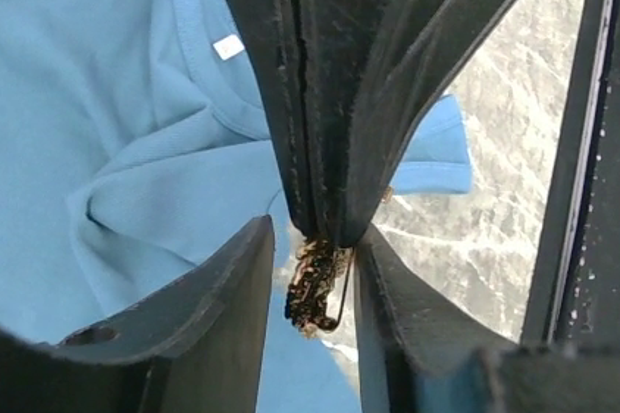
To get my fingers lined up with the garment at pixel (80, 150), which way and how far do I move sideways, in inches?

left 5.3 in

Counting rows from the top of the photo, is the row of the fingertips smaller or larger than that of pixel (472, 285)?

smaller

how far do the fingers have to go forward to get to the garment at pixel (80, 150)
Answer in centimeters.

12.4 cm

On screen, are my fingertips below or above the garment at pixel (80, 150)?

below

